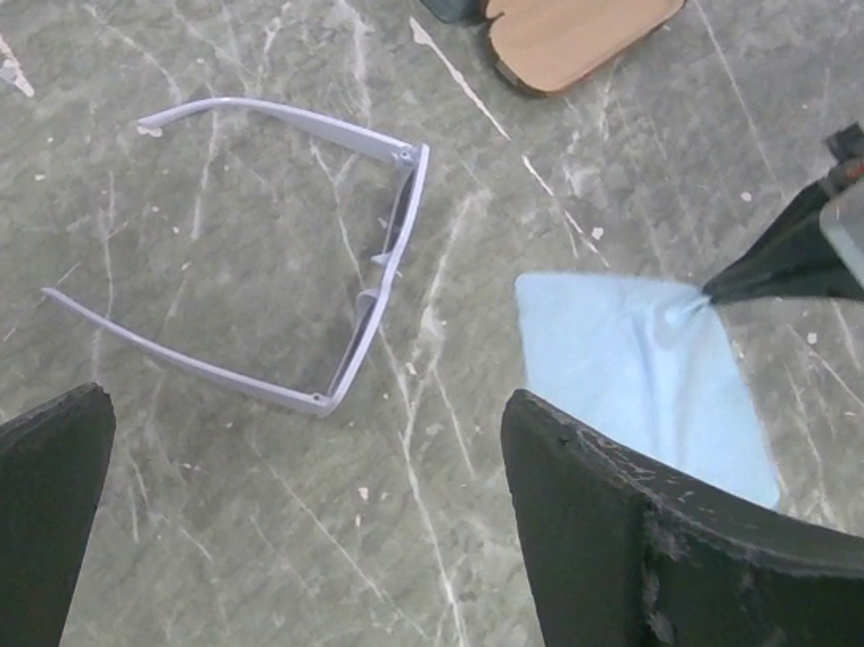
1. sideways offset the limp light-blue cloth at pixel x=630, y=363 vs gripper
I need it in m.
Maybe 0.168 meters right.
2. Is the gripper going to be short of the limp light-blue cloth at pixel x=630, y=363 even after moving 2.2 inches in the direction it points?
Yes
